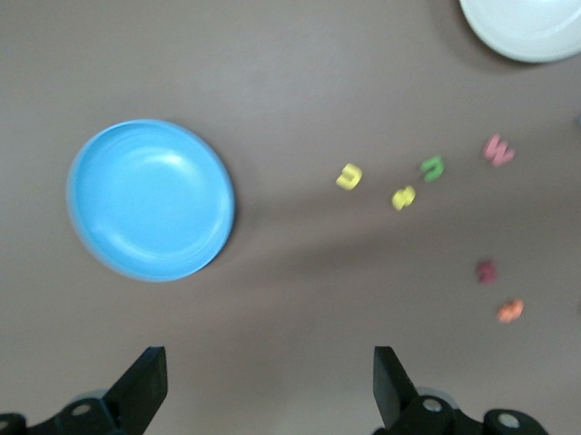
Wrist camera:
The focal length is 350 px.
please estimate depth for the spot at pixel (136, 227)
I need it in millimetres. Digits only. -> 446
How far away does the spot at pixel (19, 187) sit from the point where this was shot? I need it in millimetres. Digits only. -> 441
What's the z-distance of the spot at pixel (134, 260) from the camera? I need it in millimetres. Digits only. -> 451
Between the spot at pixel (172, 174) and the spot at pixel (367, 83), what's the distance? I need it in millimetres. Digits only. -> 256
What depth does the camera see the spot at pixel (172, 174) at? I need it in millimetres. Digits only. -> 430
